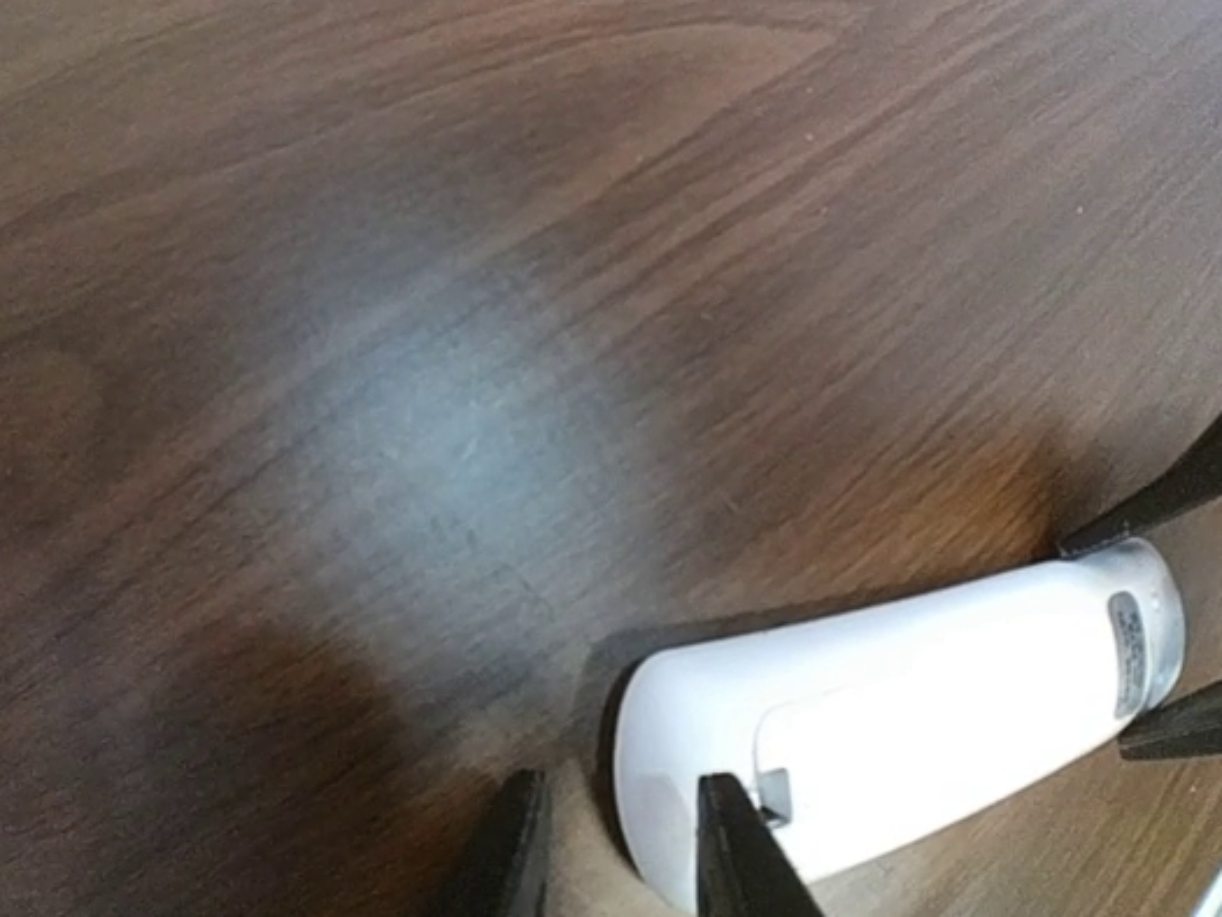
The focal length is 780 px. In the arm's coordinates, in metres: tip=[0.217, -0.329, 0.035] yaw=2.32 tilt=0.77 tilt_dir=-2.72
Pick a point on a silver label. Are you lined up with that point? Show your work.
Silver label: pixel (1125, 615)
Where the gripper would land if lowered straight down: (571, 770)
Gap right in the image ≈ 0.112 m
Gap up in the image ≈ 0.021 m
Image right, in the arm's axes = (cos(yaw), sin(yaw)) = (cos(2.32), sin(2.32)) = (-0.681, 0.732)
Image up, in the arm's axes = (-sin(yaw), cos(yaw)) = (-0.732, -0.681)
Move = gap right * image right + gap up * image up = 0.112 * (-0.681, 0.732) + 0.021 * (-0.732, -0.681) = (-0.092, 0.068) m
Goal = tip + move = (0.217, -0.329) + (-0.092, 0.068) = (0.125, -0.261) m
Distance to move = sqrt((-0.092)^2 + 0.068^2) = 0.114 m
Lined up (within 0.02 m)? 0.114 >= 0.02, so no
